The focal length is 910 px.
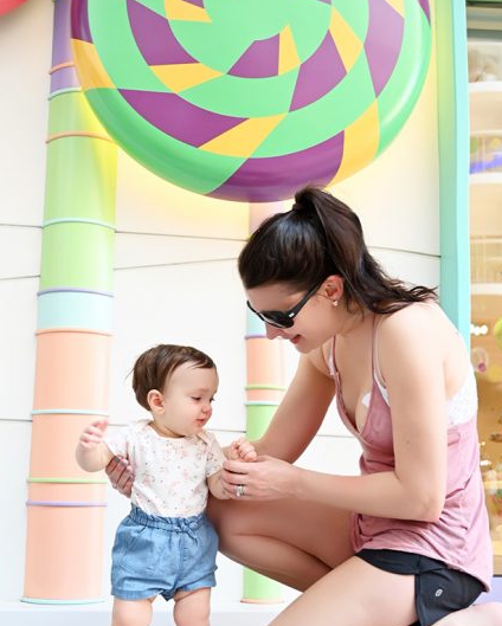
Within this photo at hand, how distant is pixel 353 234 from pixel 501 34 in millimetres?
1487

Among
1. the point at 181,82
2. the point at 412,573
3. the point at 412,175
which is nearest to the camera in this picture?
the point at 412,573

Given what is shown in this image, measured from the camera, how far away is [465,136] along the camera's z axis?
7.56 ft

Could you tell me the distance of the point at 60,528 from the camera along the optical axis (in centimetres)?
201

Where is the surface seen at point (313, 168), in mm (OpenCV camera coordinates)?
(137, -319, 2011)

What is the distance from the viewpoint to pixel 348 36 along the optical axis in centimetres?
200

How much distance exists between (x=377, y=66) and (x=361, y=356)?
0.77 m

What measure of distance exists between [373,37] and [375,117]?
176mm

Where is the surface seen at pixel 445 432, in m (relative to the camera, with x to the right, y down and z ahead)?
(0.31, 0.19, 1.45)

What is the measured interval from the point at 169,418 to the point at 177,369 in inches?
3.5

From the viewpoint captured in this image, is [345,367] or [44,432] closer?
[345,367]

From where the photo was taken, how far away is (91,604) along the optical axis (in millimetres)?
2019

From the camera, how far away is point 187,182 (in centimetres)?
203

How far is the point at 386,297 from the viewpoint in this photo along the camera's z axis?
1515mm

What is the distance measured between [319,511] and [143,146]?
0.86m

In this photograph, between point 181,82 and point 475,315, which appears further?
point 475,315

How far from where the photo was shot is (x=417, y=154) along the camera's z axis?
7.81 feet

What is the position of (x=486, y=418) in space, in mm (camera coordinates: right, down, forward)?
(646, 290, 2538)

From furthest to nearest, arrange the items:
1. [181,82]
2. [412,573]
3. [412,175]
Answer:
[412,175]
[181,82]
[412,573]

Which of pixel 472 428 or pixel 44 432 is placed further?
pixel 44 432

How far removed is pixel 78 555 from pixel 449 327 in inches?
39.5

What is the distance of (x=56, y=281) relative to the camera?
2104 mm

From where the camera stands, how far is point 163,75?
195 centimetres
